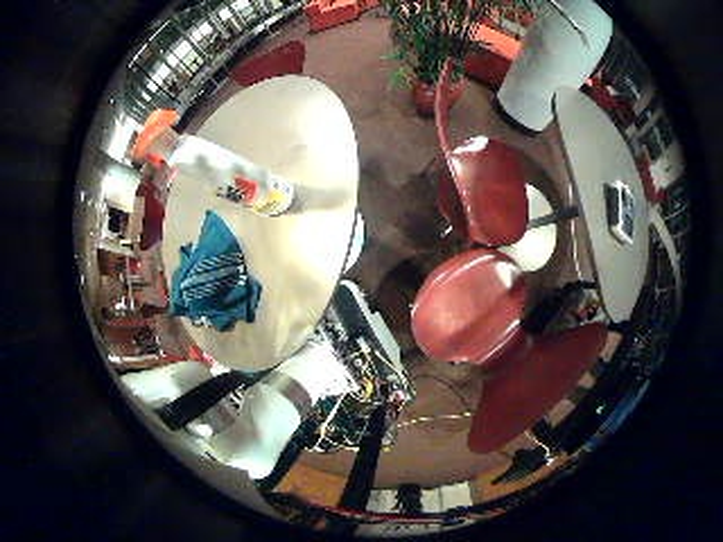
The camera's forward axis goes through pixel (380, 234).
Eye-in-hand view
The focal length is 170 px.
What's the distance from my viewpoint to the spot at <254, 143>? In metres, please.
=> About 0.346 m
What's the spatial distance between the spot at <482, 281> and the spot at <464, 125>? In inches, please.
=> About 50.3 in
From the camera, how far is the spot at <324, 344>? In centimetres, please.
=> About 31.1 cm
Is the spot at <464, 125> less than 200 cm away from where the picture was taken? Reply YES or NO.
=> YES
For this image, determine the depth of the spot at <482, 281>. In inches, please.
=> About 24.2 in
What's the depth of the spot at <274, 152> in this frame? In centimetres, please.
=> About 33.0 cm
